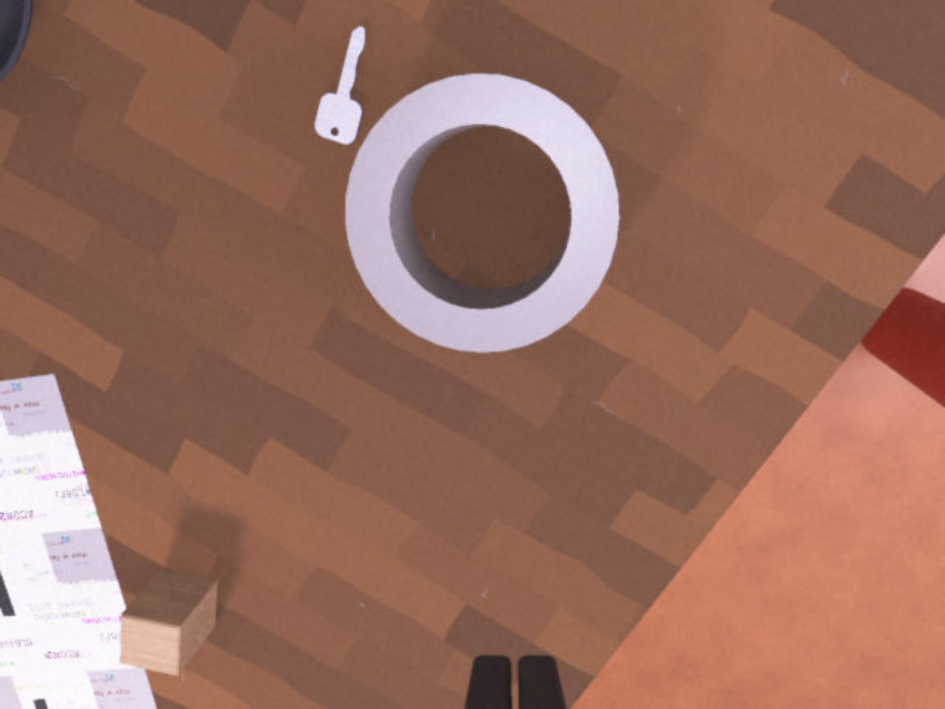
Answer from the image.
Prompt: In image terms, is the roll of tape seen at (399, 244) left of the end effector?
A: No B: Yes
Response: B

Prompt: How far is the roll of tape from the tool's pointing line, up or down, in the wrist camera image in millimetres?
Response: 9 mm up.

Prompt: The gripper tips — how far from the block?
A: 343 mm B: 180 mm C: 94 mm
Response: A

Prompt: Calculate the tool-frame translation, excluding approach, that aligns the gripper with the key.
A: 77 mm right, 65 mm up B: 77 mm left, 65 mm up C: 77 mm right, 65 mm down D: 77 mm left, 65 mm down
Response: B

